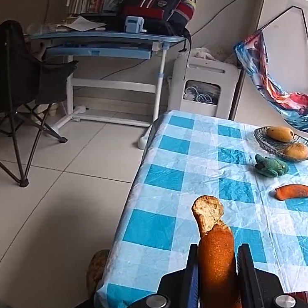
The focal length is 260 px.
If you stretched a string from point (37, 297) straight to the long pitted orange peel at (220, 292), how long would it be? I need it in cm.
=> 72.1 centimeters
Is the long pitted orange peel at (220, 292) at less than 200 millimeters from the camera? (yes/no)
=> Yes
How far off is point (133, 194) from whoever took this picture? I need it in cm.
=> 34.6 centimeters
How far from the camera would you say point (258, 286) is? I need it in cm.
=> 7.7 centimeters
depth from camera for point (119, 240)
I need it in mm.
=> 272 millimeters
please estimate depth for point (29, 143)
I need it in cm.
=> 132.1 centimeters
